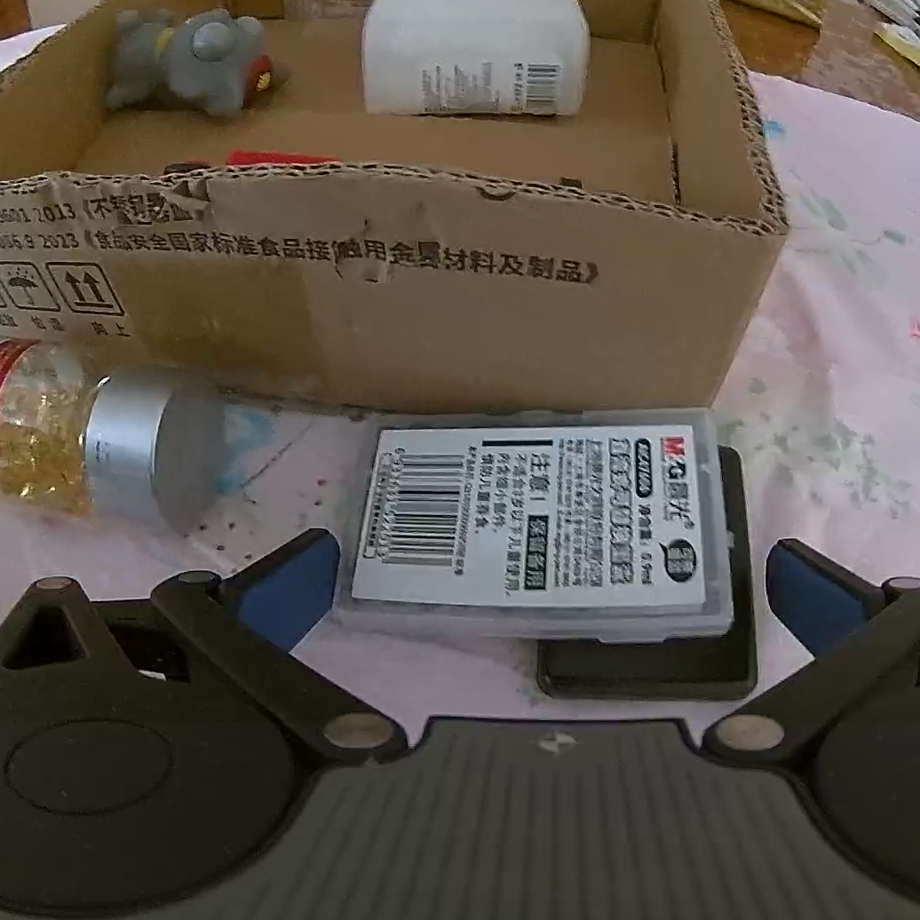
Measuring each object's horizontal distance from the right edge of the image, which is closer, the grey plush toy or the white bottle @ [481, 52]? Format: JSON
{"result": "the white bottle"}
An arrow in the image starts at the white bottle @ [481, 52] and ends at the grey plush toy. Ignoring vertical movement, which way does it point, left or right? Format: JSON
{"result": "left"}
